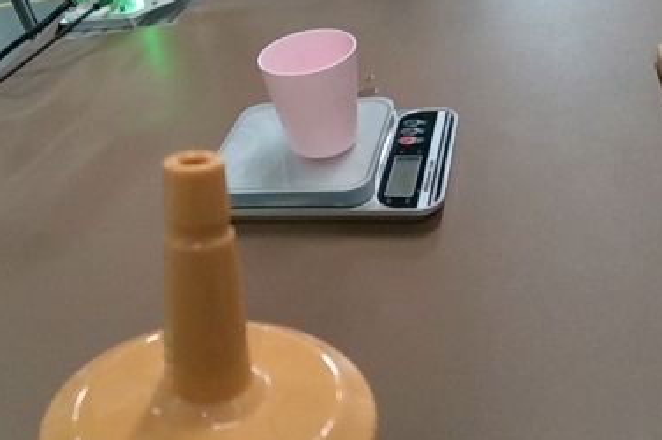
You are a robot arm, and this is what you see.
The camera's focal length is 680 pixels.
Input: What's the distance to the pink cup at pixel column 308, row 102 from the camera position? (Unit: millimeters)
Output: 506 mm.
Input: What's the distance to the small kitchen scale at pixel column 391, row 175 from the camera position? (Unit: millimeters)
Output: 537 mm.
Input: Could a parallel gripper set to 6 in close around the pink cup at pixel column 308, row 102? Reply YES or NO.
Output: YES.
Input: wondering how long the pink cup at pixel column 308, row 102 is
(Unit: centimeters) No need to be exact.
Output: 10 cm.
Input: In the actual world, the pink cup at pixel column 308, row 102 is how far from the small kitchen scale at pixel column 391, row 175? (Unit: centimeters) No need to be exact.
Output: 9 cm.
